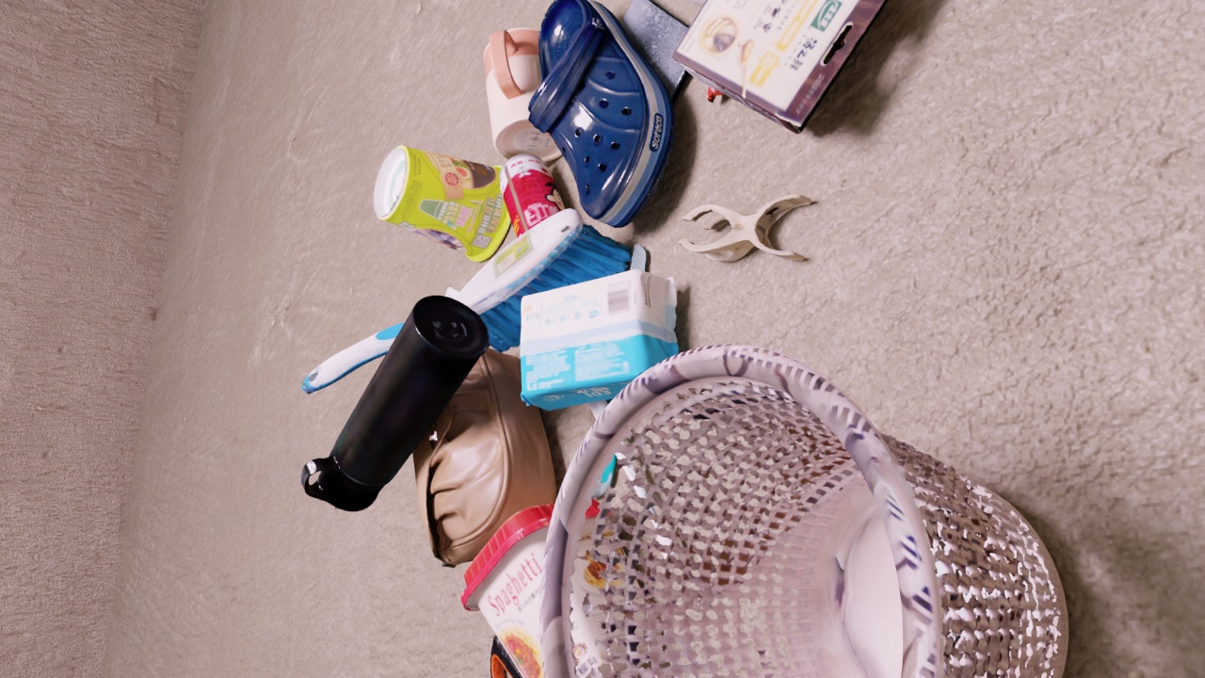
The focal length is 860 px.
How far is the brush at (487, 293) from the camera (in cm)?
77.5
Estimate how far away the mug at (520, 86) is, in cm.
84.7
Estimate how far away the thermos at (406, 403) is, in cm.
75.8
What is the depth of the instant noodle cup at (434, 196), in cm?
93.1
